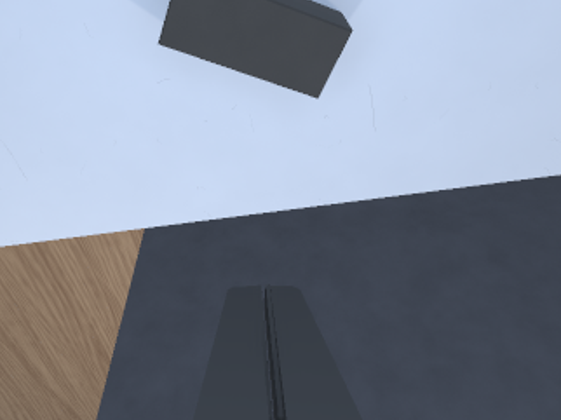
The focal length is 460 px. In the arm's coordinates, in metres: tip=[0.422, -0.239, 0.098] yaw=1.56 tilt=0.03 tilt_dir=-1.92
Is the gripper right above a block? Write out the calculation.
Block: at (253, 27)
Going straight down, the gripper lands at: (249, 32)
Gap right in the picture ~ 0.002 m
Gap up in the picture ~ 0.004 m
Picture right, in the arm's axes = (cos(yaw), sin(yaw)) = (cos(1.56), sin(1.56)) = (0.011, 1.000)
Picture up, in the arm's axes = (-sin(yaw), cos(yaw)) = (-1.000, 0.011)
Move = gap right * picture right + gap up * picture up = 0.002 * (0.011, 1.000) + 0.004 * (-1.000, 0.011) = (-0.004, 0.002) m
Target = tip + move = (0.422, -0.239) + (-0.004, 0.002) = (0.418, -0.237) m
Distance to move = sqrt((-0.004)**2 + 0.002**2) = 0.004 m
Lined up (within 0.02 m)? 0.004 < 0.02, so yes
